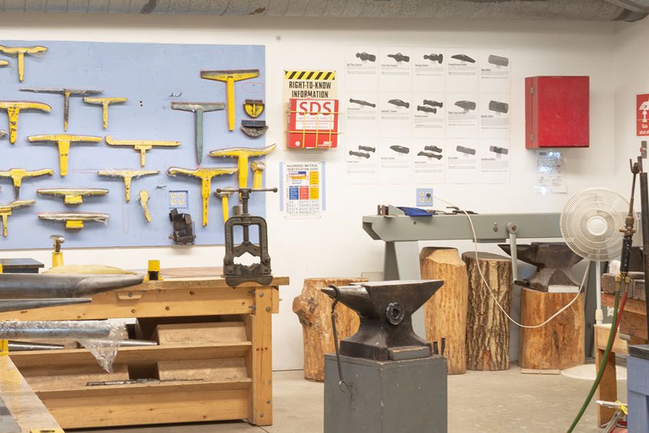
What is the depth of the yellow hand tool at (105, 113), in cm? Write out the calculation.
Opposite edges: (82, 100), (127, 100)
True span across the line of sight ≈ 27.5 cm
Span in the image = 127 - 82 = 45 px
Focal length ≈ 1180 px
Distance = focal length * true span / span in the image = 1180 * 27.5 / 45 = 721.1 cm
